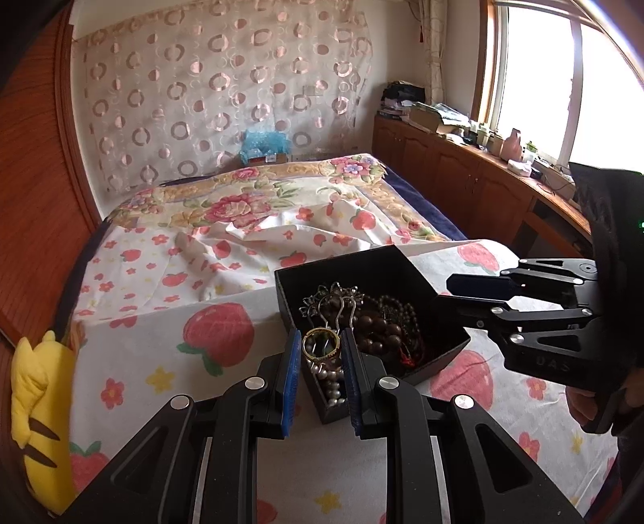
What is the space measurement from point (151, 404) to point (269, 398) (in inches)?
7.04

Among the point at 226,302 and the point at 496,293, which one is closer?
the point at 496,293

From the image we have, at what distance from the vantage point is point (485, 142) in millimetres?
1250

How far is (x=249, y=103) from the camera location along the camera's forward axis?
4.761 ft

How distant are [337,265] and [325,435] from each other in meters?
0.150

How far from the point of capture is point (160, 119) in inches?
48.38

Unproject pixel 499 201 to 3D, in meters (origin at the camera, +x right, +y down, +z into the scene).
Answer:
(0.967, -0.396, 1.052)

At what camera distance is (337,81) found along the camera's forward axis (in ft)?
4.874

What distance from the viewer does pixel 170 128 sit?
131.3cm

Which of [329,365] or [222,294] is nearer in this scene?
[329,365]

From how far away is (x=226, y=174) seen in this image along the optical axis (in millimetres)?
1131

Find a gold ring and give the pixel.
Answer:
[321, 344]

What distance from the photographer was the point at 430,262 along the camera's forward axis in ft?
1.035

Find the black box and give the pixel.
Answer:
[443,355]

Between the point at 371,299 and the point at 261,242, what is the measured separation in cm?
54.4

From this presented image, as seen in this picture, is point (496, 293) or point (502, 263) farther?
point (502, 263)

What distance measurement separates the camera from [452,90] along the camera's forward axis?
4.448 feet

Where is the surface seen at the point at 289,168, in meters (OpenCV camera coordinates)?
(-0.165, -0.538, 1.173)

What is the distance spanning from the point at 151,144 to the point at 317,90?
131.8cm

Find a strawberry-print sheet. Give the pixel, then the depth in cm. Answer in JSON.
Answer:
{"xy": [161, 355], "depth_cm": 20.0}
